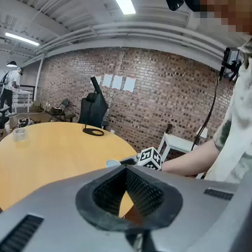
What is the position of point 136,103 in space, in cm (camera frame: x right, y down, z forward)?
(22.8, -46.7, 176.1)

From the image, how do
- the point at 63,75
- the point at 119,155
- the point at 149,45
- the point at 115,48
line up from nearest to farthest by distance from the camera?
the point at 119,155, the point at 149,45, the point at 115,48, the point at 63,75

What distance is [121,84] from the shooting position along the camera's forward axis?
178.5 centimetres

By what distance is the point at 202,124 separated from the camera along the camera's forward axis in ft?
4.66

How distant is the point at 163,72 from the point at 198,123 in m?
1.21

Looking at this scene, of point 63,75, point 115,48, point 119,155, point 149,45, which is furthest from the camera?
point 63,75

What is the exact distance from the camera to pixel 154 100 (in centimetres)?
164.7

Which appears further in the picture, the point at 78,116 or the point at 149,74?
the point at 78,116

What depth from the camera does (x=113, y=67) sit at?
5.797 ft

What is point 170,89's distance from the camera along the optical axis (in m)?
1.52

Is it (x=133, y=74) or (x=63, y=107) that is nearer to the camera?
(x=133, y=74)

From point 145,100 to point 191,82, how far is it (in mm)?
993

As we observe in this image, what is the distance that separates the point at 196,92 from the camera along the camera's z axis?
1.36 meters

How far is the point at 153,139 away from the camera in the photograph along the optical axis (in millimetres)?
1784

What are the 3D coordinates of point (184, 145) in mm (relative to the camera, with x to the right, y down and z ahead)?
(920, 315, 1232)

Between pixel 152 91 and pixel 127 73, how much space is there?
0.65m

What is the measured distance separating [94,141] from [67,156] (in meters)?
0.27

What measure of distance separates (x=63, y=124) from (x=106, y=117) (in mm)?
1245

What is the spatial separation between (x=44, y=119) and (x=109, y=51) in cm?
282.4

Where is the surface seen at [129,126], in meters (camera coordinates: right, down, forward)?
(0.076, 0.012, 1.892)

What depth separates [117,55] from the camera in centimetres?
168.4

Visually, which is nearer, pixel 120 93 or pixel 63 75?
pixel 120 93

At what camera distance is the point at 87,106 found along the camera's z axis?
145.0cm
